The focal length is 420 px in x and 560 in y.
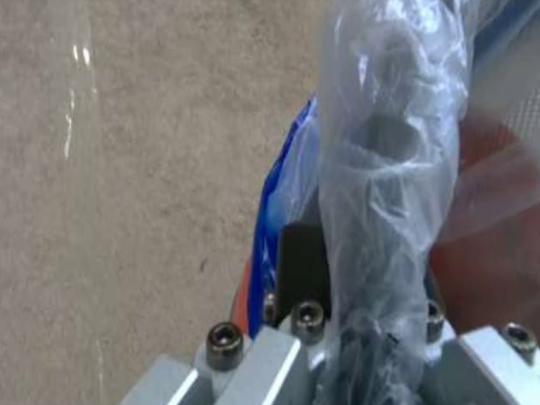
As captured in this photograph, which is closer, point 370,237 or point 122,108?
point 370,237

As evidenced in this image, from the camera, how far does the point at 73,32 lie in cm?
49.7

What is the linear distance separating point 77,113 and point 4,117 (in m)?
0.066

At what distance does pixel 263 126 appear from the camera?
1.735 ft

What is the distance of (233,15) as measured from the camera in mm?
567

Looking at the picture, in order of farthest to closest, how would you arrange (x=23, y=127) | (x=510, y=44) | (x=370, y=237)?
(x=23, y=127) > (x=510, y=44) > (x=370, y=237)

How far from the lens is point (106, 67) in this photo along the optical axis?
494mm

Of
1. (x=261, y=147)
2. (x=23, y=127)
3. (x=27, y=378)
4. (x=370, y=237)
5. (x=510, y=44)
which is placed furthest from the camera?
(x=261, y=147)

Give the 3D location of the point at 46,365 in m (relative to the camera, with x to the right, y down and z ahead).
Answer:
(-0.199, 0.110, 0.389)

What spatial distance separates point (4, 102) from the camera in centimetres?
45.1

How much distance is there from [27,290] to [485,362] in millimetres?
424

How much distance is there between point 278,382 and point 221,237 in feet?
1.304

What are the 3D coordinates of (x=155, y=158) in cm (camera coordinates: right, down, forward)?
(-12.5, -3.6, 47.7)

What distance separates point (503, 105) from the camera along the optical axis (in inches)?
7.10

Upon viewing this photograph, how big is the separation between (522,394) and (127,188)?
1.436 feet

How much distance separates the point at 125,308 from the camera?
0.421 m

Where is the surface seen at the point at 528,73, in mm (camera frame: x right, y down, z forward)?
(110, -41, 170)

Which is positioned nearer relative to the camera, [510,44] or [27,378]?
[510,44]

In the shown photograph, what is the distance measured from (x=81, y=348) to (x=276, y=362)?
1.227 ft

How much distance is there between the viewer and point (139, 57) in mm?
510

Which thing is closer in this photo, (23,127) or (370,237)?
(370,237)

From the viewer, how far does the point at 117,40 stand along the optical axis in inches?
20.03

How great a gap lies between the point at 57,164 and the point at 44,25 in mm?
131
